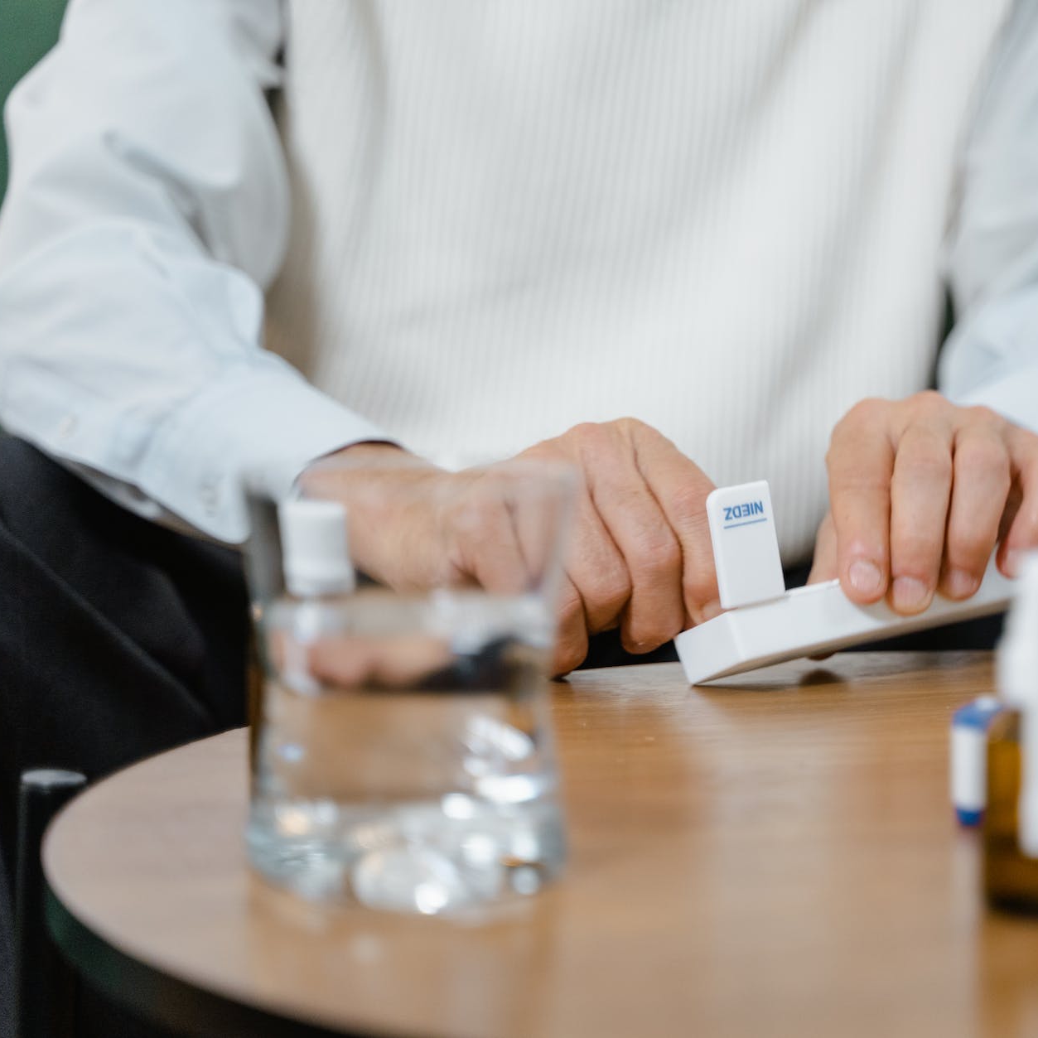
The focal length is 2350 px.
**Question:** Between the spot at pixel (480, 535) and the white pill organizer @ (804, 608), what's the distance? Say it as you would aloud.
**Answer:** thirty-one centimetres

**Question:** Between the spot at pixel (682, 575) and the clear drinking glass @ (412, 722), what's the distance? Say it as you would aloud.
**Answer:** thirty-six centimetres

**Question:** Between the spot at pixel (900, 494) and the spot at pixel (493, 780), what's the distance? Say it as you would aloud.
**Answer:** thirty-six centimetres

